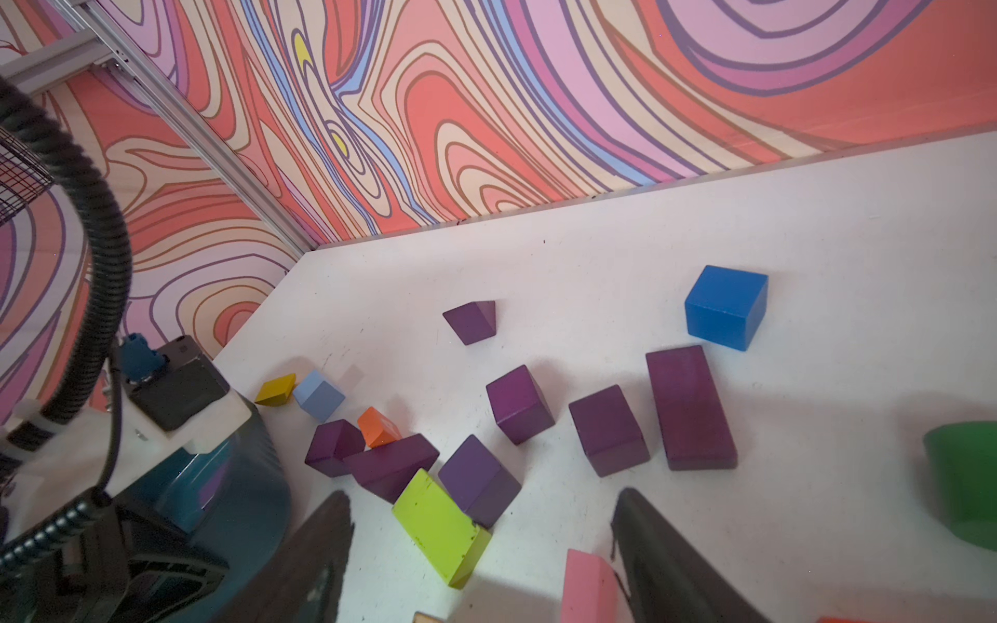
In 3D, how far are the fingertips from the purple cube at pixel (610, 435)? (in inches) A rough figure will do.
4 in.
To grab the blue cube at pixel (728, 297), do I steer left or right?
Right.
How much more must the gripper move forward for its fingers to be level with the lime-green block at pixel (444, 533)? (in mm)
63 mm.
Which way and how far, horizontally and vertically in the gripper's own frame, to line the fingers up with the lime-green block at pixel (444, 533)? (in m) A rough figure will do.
Left: 0.02 m, down: 0.11 m.
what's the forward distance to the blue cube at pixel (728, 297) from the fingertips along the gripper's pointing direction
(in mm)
111 mm.
